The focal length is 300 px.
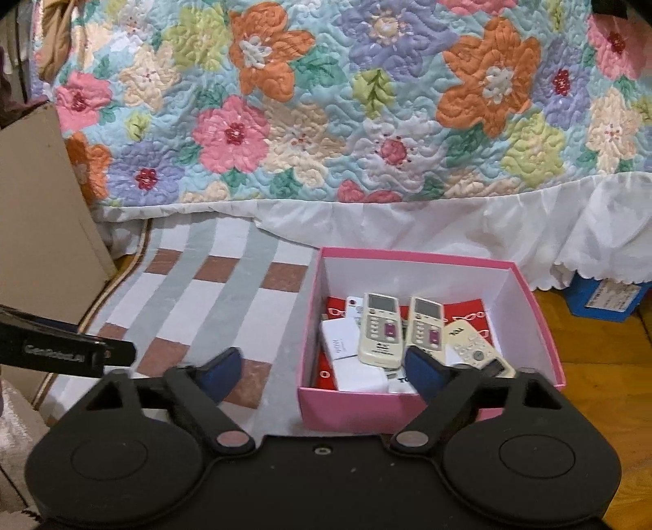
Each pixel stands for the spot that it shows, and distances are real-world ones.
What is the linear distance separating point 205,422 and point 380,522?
44 mm

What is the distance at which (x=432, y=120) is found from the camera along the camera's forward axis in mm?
333

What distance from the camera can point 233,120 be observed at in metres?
0.489

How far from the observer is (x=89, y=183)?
44.8cm

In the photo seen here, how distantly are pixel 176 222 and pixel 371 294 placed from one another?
433 millimetres

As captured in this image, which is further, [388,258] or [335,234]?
[335,234]

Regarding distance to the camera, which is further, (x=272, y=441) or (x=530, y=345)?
(x=530, y=345)

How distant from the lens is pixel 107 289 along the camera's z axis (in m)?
0.512

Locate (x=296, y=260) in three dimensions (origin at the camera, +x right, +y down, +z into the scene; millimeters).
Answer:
(-49, -39, 552)

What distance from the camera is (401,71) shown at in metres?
0.301

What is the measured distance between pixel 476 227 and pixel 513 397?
1.470ft

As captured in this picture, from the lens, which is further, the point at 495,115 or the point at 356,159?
the point at 356,159

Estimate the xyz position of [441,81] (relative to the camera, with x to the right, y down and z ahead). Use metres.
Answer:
(0.144, -0.244, 0.290)

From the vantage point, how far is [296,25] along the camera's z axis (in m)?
0.314

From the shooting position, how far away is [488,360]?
1.115 feet

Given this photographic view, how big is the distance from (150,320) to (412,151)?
0.487m

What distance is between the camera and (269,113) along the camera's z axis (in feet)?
1.458

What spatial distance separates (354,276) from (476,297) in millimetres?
195

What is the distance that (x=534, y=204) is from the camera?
15.43 inches

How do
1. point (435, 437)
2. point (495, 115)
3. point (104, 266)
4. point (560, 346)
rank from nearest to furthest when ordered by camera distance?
point (435, 437) < point (495, 115) < point (560, 346) < point (104, 266)

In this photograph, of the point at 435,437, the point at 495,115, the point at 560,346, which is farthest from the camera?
the point at 560,346

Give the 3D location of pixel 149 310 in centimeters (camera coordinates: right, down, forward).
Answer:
(-30.3, 4.9, 47.0)

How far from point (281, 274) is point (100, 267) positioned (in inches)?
15.12
